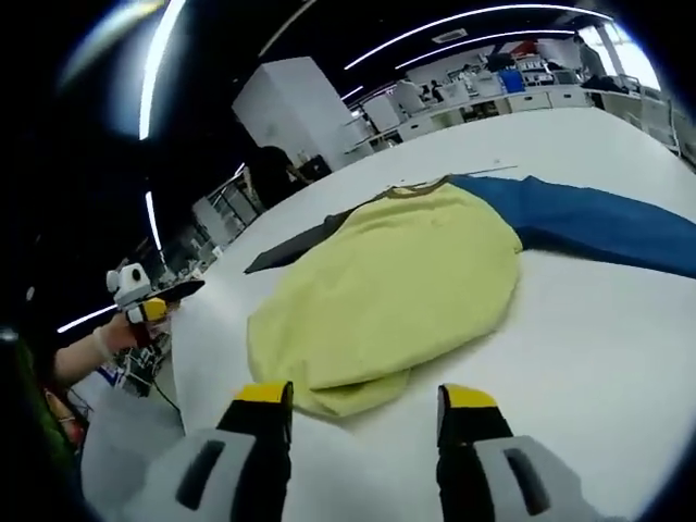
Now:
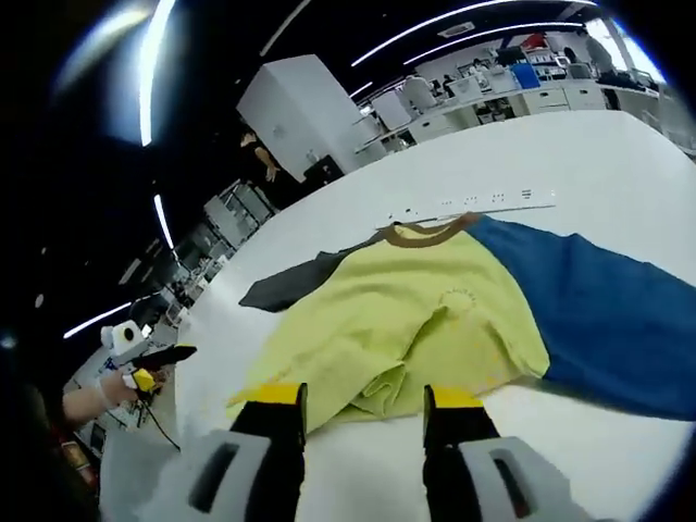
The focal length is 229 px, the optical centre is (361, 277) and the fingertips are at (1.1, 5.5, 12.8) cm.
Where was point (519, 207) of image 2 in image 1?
[490, 169]
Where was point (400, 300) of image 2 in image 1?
[398, 235]
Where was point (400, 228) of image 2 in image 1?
[397, 189]
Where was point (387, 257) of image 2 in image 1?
[387, 206]
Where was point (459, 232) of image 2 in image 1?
[444, 184]
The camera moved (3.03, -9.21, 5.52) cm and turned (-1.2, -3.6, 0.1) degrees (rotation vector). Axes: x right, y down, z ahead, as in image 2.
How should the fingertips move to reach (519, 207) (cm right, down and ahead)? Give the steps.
In image 1: (490, 169)
Lens distortion: too large to triangulate
Depth by eye: about 22.5 cm
Right of the camera: about 19.5 cm
Down from the camera: about -8.8 cm
Offset = (right, down, depth) - fingertips = (19.5, -8.8, 22.5) - (1.1, 5.5, 12.8) = (18.4, -14.3, 9.7) cm
Between the fingers? no
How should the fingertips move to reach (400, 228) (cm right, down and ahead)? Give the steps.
In image 1: (397, 189)
Lens distortion: too large to triangulate
Depth by eye: about 31.5 cm
Right of the camera: about 5.5 cm
Down from the camera: about -6.9 cm
Offset = (right, down, depth) - fingertips = (5.5, -6.9, 31.5) - (1.1, 5.5, 12.8) = (4.4, -12.4, 18.7) cm
Between the fingers? no
